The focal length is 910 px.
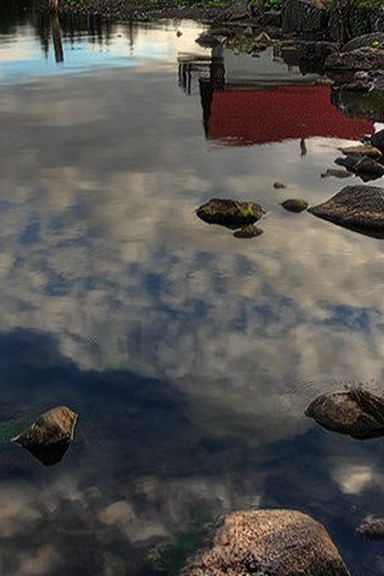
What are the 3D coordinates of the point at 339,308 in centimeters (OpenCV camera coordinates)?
(145, 19, 912)

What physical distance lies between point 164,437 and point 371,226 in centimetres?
533

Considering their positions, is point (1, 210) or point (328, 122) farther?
point (328, 122)

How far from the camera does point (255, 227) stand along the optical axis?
11.2 meters

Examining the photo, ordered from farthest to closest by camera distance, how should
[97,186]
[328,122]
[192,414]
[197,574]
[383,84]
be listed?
[383,84]
[328,122]
[97,186]
[192,414]
[197,574]

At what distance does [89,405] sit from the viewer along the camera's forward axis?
730 centimetres

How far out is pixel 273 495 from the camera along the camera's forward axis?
6.17 m

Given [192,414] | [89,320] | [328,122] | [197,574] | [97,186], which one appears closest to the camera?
[197,574]

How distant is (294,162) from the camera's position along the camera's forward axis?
1448 cm

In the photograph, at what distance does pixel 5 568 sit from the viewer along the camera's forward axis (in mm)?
5512

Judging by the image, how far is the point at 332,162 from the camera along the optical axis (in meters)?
14.4

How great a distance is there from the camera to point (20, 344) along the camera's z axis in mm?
8347

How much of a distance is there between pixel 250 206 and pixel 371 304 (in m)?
3.02

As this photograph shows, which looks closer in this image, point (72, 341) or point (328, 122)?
point (72, 341)

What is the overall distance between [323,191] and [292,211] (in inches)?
43.2

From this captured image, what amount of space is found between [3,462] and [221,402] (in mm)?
1814

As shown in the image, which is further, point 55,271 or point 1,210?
point 1,210

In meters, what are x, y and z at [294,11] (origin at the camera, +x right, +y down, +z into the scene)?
(3.26, -8.80, 28.58)

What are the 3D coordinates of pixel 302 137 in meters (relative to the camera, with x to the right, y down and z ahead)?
(1.95, -2.68, 16.16)

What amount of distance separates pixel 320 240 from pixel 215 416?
420 centimetres

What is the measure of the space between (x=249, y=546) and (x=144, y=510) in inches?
38.7

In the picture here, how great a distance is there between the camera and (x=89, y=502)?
20.0ft

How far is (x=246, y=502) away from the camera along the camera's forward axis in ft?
20.1
